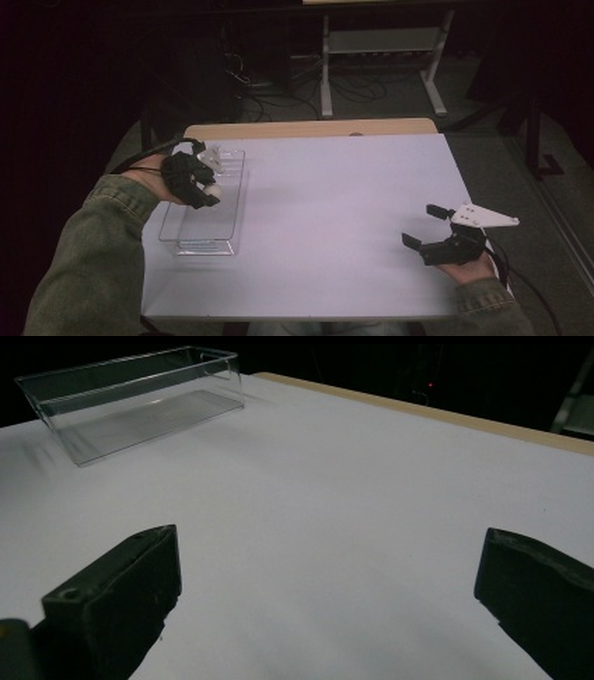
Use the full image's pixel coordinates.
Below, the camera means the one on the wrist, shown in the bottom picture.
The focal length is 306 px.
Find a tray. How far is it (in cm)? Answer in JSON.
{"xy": [132, 402], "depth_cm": 37.1}
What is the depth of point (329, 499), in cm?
27.2
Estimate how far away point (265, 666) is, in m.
0.16
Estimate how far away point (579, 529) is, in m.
0.22
